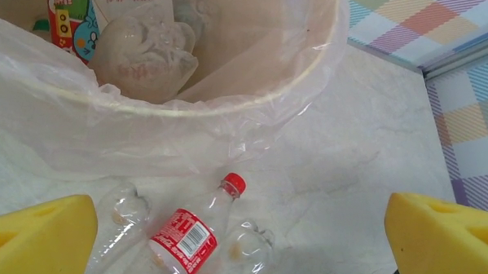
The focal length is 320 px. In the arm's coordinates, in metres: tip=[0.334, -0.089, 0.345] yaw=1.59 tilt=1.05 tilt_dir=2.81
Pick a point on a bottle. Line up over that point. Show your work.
Bottle: at (173, 255)
Going straight down, the gripper lands at: (80, 249)
Gap right in the picture ≈ 0.081 m
Gap up in the picture ≈ -0.006 m
Picture right, in the arm's axes = (cos(yaw), sin(yaw)) = (cos(1.59), sin(1.59)) = (-0.019, 1.000)
Picture up, in the arm's axes = (-sin(yaw), cos(yaw)) = (-1.000, -0.019)
Move = gap right × picture right + gap up × picture up = 0.081 × (-0.019, 1.000) + (-0.006) × (-1.000, -0.019) = (0.004, 0.081) m
Goal = tip + move = (0.334, -0.089) + (0.004, 0.081) = (0.338, -0.008) m
Length of the move = √(0.004² + 0.081²) = 0.081 m
Lined up before moving (within 0.02 m)? 0.081 ≥ 0.02, so no
